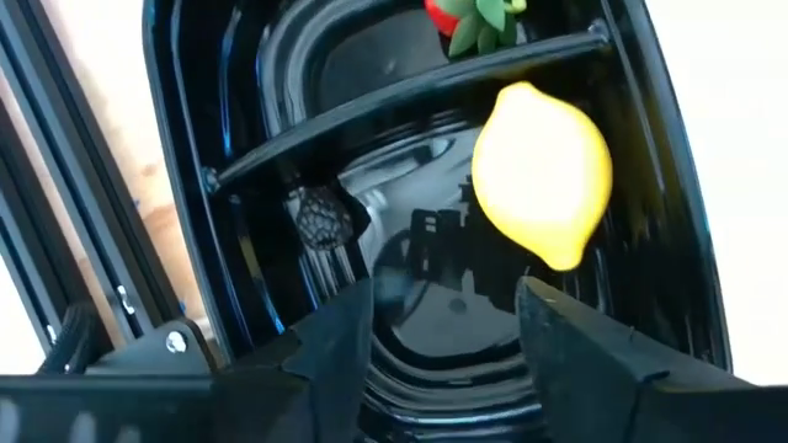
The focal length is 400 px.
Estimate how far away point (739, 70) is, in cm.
14.1
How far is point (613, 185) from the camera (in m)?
0.126
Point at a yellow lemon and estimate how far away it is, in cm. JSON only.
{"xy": [542, 174], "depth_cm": 11.7}
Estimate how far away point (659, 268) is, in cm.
11.4
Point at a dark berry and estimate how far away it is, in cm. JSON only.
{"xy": [323, 218], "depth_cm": 16.4}
